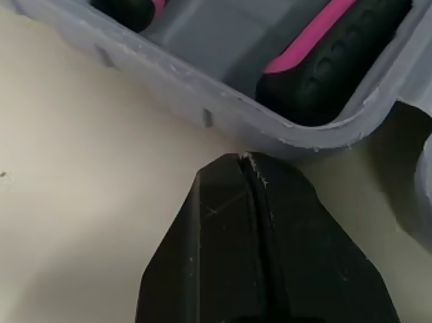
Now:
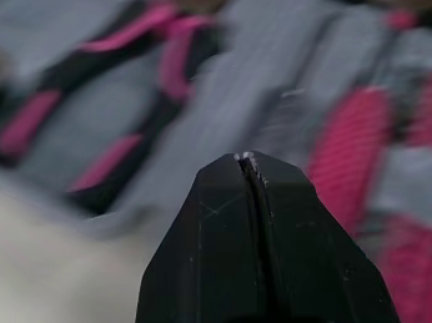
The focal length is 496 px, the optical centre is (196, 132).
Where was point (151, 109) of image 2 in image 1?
out of view
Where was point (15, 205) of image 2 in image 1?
[156, 93]
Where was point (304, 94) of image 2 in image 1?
out of view
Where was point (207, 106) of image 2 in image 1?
out of view
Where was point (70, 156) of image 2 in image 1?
[245, 13]
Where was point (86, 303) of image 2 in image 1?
hidden
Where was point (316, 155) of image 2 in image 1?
out of view
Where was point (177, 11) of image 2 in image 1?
out of view
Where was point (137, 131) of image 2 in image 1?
out of view
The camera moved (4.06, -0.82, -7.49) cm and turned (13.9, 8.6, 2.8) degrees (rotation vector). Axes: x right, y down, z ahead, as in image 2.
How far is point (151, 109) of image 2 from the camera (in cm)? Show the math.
Same point in image 1: out of view, so can't triangulate
Estimated depth ~ 19.6 cm
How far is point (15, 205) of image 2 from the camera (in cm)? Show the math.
Same point in image 1: (156, 93)
Lens distortion: small
Corrected for the turn = (156, 93) rotated by (-13.9, -8.6, -2.8) degrees = (79, 219)
Parallax in x = 79 - 15 = 64 px
Pixels from centre = 79 - 196 = -117 px
Depth = (focal length * move right - pixels from centre * move ahead) / parallax = (496 * 4.06 - (-117) * (-7.49)) / 64 = (2013.76 - 876.33) / 64 = 1137.43 / 64 = 17.8 cm
